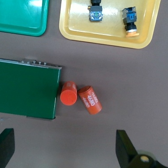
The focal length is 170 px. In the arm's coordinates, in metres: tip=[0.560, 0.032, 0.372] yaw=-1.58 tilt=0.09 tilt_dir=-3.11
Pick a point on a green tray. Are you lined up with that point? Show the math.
Green tray: at (28, 7)
Where the gripper would land: (72, 65)
Gap right in the picture ≈ -0.125 m
Gap up in the picture ≈ 0.171 m
Picture right, in the arm's axes = (cos(yaw), sin(yaw)) = (cos(-1.58), sin(-1.58)) = (-0.009, -1.000)
Picture up, in the arm's axes = (-sin(yaw), cos(yaw)) = (1.000, -0.009)
Move = gap right × picture right + gap up × picture up = -0.125 × (-0.009, -1.000) + 0.171 × (1.000, -0.009) = (0.172, 0.123) m
Target = tip + move = (0.560, 0.032) + (0.172, 0.123) = (0.732, 0.155) m
Distance to move = √(0.172² + 0.123²) = 0.211 m
Lined up (within 0.02 m)? 0.211 ≥ 0.02, so no
